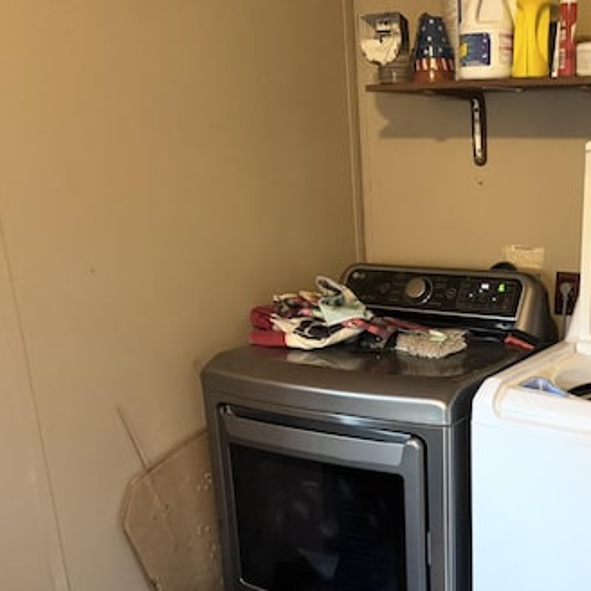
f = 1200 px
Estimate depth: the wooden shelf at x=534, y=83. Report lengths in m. Roughly 2.52 m.
